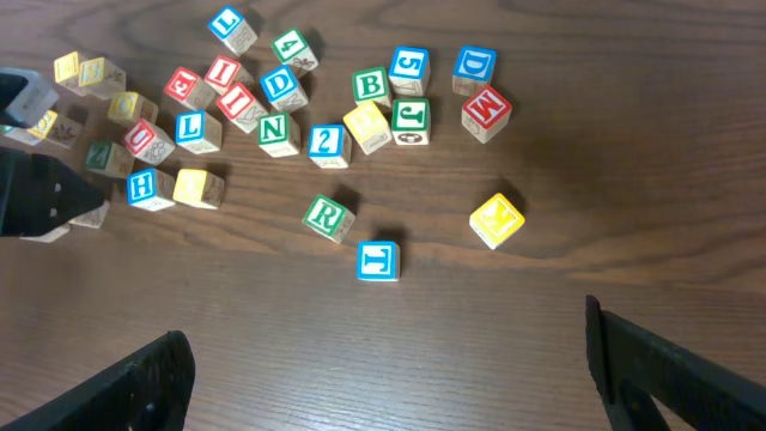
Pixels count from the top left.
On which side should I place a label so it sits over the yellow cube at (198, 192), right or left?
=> left
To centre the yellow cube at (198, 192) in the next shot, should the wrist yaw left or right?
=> left
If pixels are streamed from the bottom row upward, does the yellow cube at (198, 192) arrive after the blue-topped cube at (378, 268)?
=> yes
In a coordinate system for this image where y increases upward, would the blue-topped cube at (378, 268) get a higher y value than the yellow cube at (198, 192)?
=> no
